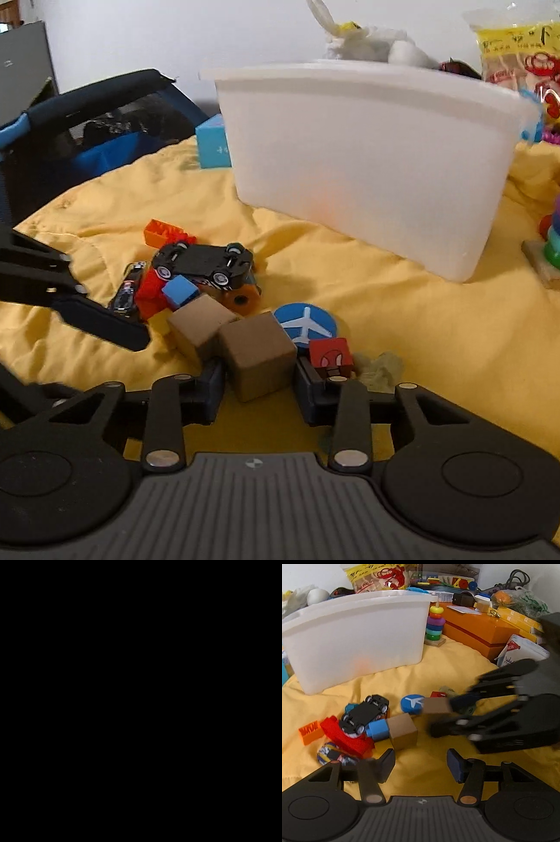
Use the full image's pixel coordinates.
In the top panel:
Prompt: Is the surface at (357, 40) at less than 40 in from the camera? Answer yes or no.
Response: Yes.

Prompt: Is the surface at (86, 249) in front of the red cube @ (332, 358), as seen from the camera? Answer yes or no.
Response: No.

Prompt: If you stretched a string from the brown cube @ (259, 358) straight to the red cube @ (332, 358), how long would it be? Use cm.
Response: About 4 cm.

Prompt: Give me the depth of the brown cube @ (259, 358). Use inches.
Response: About 5 in.

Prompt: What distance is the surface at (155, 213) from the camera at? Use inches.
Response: About 12 in.

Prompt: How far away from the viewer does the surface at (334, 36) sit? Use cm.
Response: About 47 cm.

